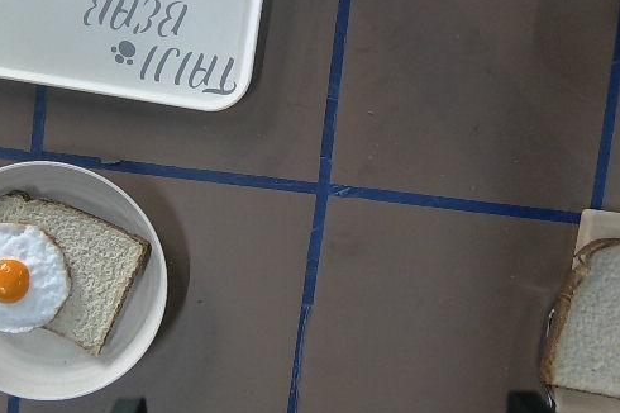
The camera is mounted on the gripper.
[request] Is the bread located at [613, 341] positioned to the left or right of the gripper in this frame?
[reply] right
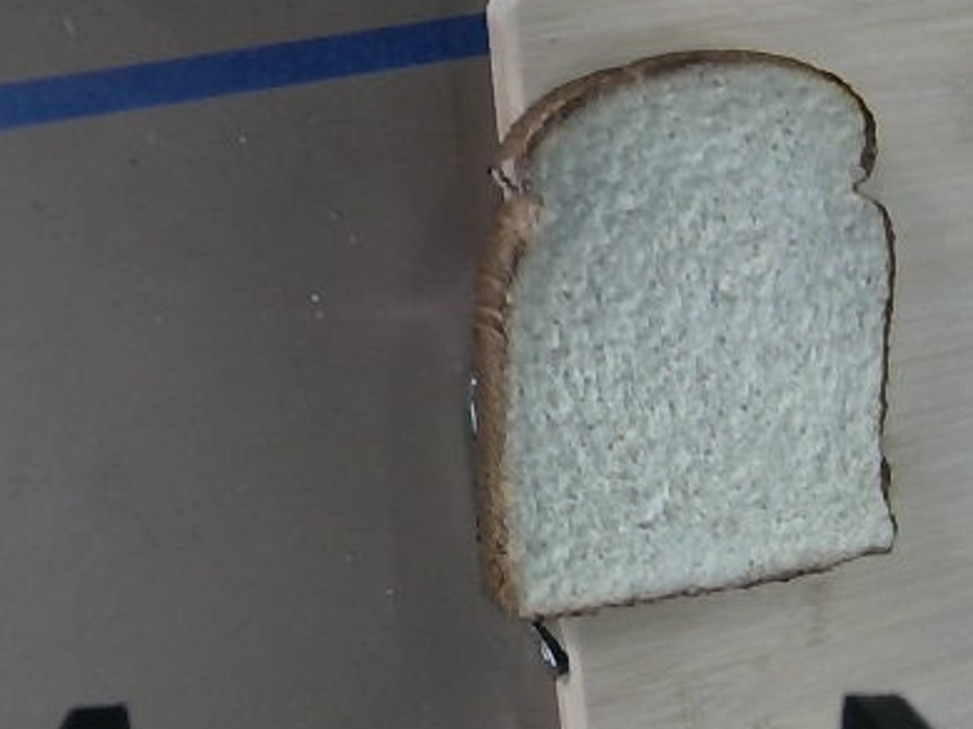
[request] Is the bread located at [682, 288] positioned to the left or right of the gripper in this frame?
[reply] right
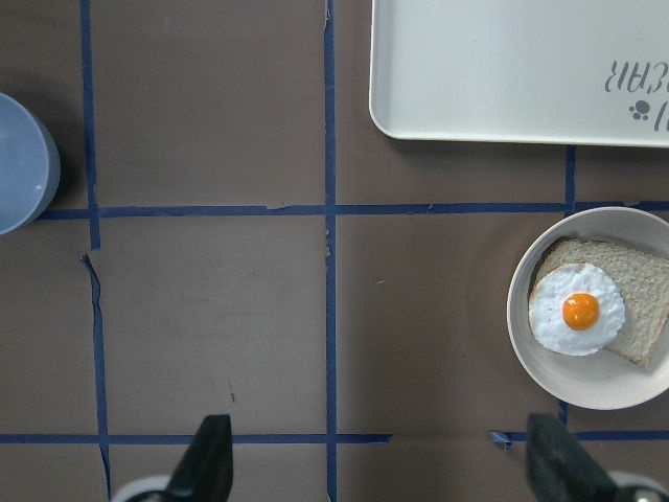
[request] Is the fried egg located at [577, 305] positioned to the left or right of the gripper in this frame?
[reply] right
